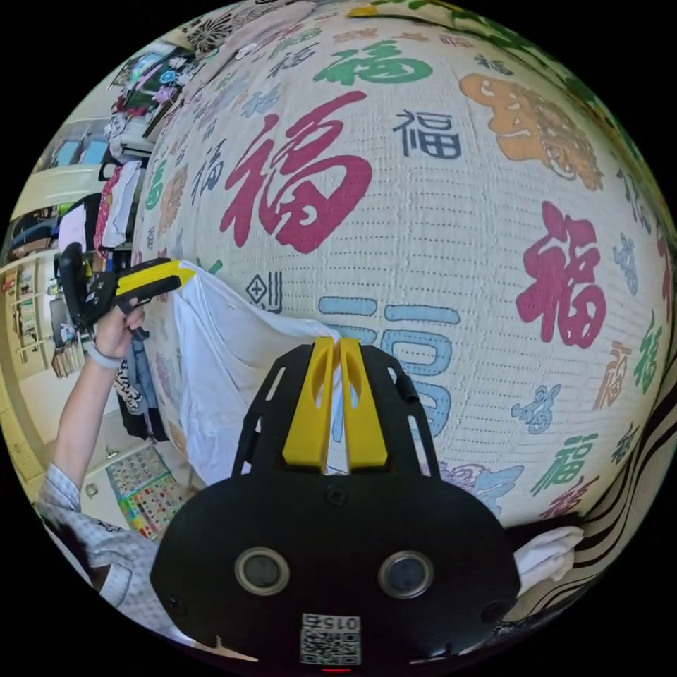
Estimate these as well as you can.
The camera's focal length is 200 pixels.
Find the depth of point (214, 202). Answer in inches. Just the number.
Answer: 7.7
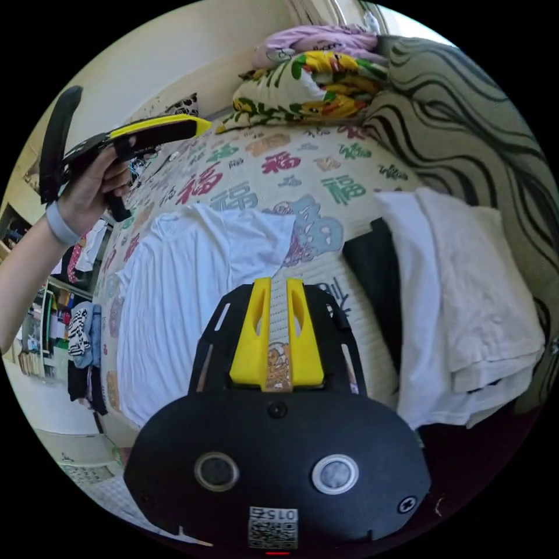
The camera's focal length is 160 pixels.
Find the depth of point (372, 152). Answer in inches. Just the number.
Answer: 13.4
